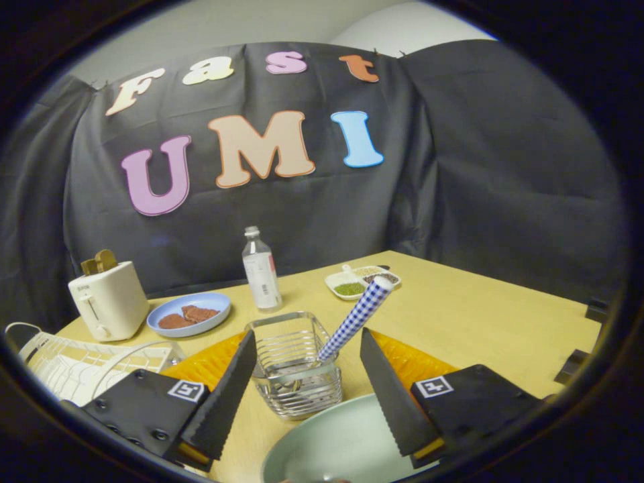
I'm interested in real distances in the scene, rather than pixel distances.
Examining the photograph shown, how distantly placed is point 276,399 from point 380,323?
9.95 inches

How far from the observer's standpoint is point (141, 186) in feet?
1.902

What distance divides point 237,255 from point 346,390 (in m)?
0.661

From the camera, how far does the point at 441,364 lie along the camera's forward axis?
0.279ft

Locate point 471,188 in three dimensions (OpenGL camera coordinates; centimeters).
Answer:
(65.2, 27.2, -76.5)

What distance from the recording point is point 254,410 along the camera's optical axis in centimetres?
16.4

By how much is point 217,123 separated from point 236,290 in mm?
696

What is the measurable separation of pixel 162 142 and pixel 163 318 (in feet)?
2.330

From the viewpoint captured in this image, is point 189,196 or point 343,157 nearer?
point 189,196

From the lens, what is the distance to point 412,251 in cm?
90.7

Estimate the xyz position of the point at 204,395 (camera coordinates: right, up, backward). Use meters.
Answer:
(-0.047, -0.071, -0.057)

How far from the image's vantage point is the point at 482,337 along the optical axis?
9.04 inches

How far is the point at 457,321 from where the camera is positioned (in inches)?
11.44

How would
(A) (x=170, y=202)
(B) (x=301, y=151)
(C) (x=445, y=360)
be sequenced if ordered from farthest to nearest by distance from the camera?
(B) (x=301, y=151)
(A) (x=170, y=202)
(C) (x=445, y=360)

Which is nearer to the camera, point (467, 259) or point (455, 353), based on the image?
point (455, 353)

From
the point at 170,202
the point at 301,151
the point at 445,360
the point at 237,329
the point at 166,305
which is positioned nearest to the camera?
the point at 445,360

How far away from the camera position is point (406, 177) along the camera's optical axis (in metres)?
0.893

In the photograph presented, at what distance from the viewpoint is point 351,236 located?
843mm

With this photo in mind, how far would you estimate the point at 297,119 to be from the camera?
74.1cm

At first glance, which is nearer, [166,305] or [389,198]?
[166,305]

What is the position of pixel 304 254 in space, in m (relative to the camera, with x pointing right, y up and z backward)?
(-0.066, -0.056, -0.820)

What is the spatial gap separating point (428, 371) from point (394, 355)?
2.6cm

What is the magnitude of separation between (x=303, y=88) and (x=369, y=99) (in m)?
0.318
